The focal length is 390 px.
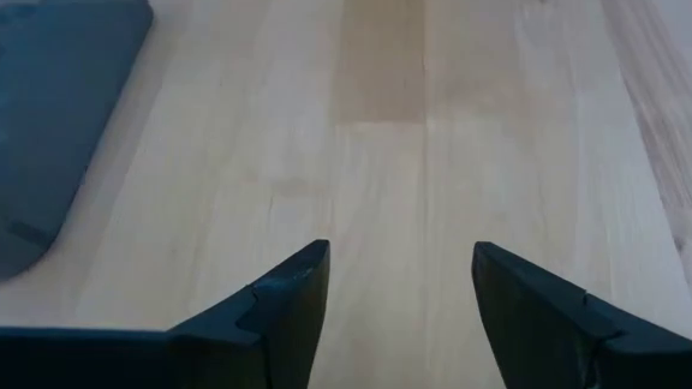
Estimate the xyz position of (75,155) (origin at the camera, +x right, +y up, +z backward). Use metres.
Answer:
(-0.125, 0.018, -0.182)

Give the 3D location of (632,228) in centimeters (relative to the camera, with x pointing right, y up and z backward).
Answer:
(11.3, -1.4, -14.9)

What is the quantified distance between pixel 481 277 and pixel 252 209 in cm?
10.6

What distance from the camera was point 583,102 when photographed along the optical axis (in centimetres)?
17.8

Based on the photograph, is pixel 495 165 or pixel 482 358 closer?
pixel 482 358

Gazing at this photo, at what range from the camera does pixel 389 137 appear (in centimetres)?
18.1

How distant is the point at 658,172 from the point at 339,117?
0.142 meters

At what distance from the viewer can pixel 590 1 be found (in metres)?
0.208

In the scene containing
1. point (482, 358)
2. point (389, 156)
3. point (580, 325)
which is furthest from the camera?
point (389, 156)

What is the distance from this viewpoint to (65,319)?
0.157 meters

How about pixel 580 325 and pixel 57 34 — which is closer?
pixel 580 325

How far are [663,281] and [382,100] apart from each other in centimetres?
13.7

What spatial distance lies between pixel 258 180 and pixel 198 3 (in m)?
0.140

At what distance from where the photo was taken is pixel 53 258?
170 mm

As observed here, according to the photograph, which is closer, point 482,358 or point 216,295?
point 482,358

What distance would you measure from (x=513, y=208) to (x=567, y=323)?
0.104m

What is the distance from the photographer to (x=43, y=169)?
0.166 m

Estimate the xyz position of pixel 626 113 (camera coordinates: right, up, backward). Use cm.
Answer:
(12.9, 3.7, -17.3)

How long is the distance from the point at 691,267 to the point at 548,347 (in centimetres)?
11.9

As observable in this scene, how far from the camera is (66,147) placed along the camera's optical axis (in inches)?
6.97

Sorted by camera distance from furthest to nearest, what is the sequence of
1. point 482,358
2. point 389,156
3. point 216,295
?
point 389,156 → point 216,295 → point 482,358

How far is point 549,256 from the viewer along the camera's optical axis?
14.8 centimetres

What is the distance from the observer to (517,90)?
0.186 m
